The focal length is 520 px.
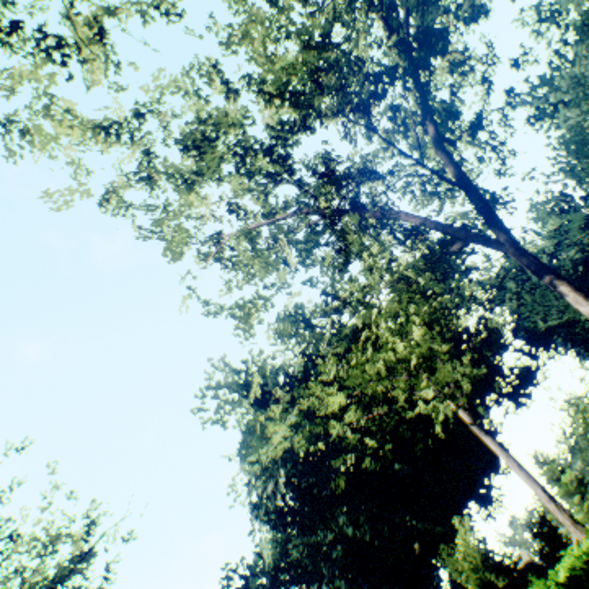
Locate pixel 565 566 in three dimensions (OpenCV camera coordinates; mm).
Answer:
(6017, 5869, 11868)

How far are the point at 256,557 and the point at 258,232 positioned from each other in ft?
109

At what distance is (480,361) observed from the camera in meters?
50.6

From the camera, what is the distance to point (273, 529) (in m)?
41.2

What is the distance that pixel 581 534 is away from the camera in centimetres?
2494

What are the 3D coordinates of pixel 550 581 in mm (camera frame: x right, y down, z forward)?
(5002, 5430, 10481)

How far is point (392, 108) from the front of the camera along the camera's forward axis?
1902 cm

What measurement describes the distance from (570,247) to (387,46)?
137 feet

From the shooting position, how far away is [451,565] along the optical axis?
57.1 ft

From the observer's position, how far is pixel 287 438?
4161cm

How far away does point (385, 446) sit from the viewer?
37.1 metres

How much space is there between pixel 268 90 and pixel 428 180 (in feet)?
32.4

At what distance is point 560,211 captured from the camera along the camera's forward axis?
52182 mm

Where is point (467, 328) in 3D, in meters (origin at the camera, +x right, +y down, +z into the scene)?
(18.03, 3.20, 53.17)

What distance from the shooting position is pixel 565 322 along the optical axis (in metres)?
50.2

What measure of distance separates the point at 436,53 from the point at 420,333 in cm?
1415

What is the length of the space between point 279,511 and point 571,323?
3107 cm

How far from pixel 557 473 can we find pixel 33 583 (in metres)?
67.2
